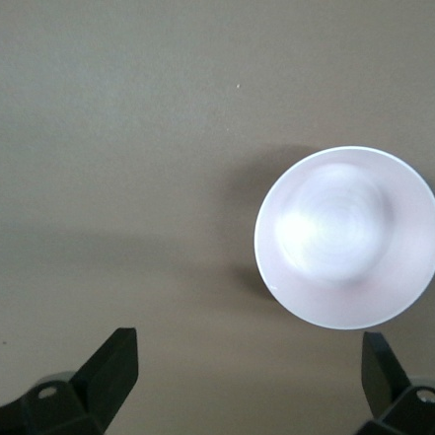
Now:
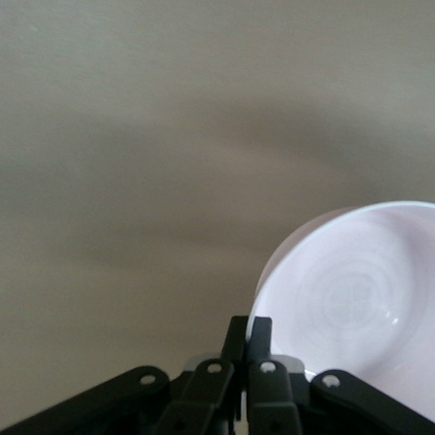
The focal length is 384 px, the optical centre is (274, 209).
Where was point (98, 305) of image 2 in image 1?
[276, 370]
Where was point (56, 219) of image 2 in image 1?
[242, 275]
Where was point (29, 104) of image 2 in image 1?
[225, 159]
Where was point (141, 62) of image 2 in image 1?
[333, 110]
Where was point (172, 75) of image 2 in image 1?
[363, 120]
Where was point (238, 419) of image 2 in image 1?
on the gripper
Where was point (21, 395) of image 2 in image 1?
out of view
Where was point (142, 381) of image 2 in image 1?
on the gripper
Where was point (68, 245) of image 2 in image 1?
[251, 303]
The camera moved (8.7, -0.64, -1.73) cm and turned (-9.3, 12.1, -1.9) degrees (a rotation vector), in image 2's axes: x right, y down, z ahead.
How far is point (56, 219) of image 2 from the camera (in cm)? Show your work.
Same point in image 1: (242, 275)
Lens distortion: small
Without the rotation = (242, 275) rotated by (9.3, -12.1, 1.9) degrees = (157, 211)
Shift in x = 157 - 56 = 101 px
Pixels from centre = 157 - 274 = -117 px
Depth = (focal length * move right - pixels from centre * move ahead) / shift = (384 * 8.7 - (-117) * (-1.73)) / 101 = (3340.8 - 202.41) / 101 = 3138.39 / 101 = 31.1 cm
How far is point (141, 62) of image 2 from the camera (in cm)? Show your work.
Same point in image 1: (333, 110)
Lens distortion: small
Without the rotation = (333, 110) rotated by (9.3, -12.1, 1.9) degrees = (257, 42)
Shift in x = 257 - 141 = 116 px
Pixels from centre = 257 - 274 = -17 px
Depth = (focal length * move right - pixels from centre * move ahead) / shift = (384 * 8.7 - (-17) * (-1.73)) / 116 = (3340.8 - 29.41) / 116 = 3311.39 / 116 = 28.5 cm
